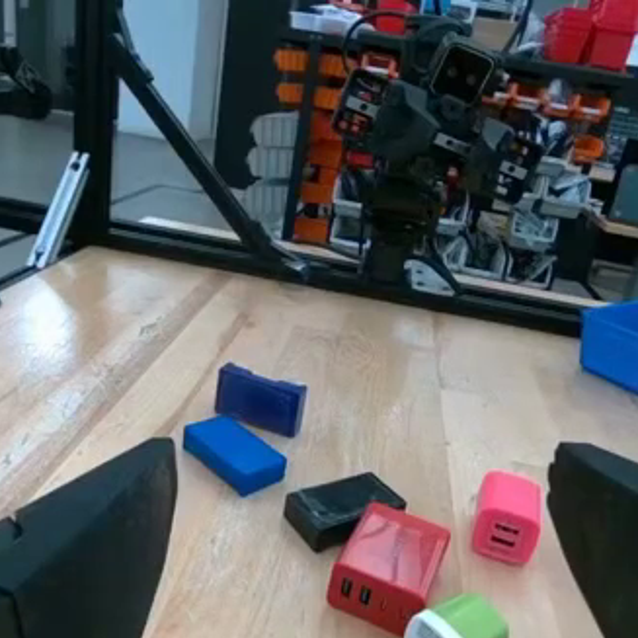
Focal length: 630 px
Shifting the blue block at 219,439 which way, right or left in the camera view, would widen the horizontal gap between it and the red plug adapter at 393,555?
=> left
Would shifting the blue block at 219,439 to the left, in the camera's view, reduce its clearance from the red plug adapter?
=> no
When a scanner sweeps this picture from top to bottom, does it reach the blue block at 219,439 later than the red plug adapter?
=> no
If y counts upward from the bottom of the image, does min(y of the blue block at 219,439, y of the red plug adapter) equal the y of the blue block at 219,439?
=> no
